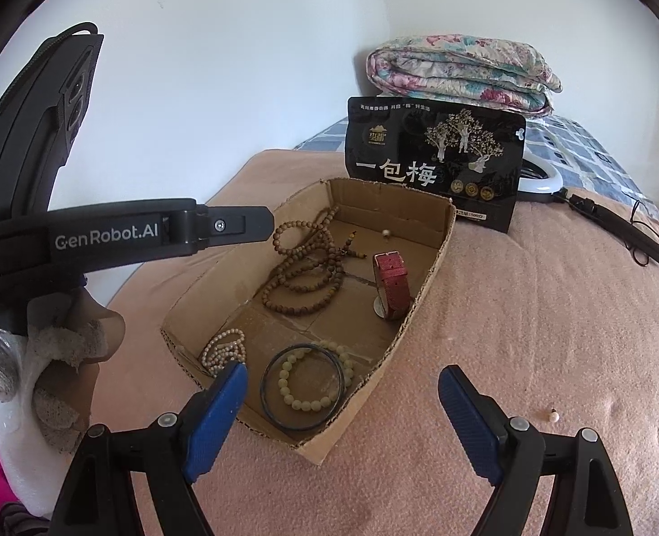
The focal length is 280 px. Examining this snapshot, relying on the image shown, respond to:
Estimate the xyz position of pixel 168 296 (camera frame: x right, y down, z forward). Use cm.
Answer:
(-21.5, 3.5, 32.4)

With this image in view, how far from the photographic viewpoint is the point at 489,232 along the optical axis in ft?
1.009

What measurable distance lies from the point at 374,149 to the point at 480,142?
0.140 m

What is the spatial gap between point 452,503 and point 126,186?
56.5 centimetres

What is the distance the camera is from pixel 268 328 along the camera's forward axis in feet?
0.830

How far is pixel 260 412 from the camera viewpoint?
194mm

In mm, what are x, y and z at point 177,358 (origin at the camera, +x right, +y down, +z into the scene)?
(-114, 65, 177)

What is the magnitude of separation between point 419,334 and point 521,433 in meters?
0.172

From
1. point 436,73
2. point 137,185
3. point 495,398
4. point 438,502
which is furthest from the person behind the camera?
point 436,73

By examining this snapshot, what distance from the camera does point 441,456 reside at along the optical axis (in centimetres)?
14.9

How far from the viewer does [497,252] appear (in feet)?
0.919

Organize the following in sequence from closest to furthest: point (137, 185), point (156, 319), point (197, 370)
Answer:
point (197, 370), point (156, 319), point (137, 185)

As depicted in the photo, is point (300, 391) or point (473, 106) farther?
point (473, 106)

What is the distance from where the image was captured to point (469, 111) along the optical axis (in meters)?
0.256

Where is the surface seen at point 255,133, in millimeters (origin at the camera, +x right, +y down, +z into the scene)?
(-176, -318, 586)

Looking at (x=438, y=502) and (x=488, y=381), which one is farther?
(x=488, y=381)

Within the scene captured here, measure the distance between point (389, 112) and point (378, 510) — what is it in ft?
1.350

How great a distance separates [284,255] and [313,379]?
153 millimetres

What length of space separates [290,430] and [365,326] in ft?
0.361

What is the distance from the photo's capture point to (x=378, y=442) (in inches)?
6.57

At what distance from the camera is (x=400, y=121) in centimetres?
31.5

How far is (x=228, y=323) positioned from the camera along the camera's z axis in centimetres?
26.5

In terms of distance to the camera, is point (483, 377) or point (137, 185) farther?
point (137, 185)
